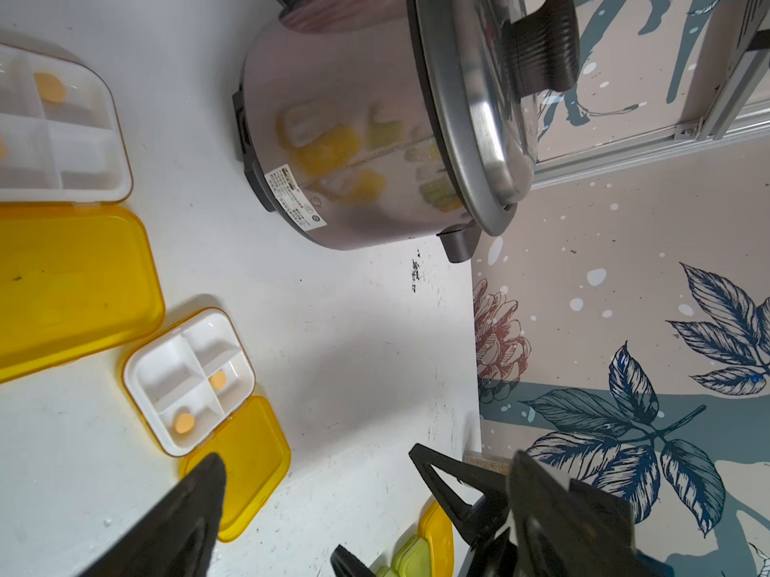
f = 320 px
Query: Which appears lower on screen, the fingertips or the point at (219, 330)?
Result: the fingertips
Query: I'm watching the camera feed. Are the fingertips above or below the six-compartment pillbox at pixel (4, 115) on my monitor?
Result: below
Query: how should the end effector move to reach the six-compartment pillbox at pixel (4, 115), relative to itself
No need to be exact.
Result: 15 cm left / 9 cm up / 9 cm forward
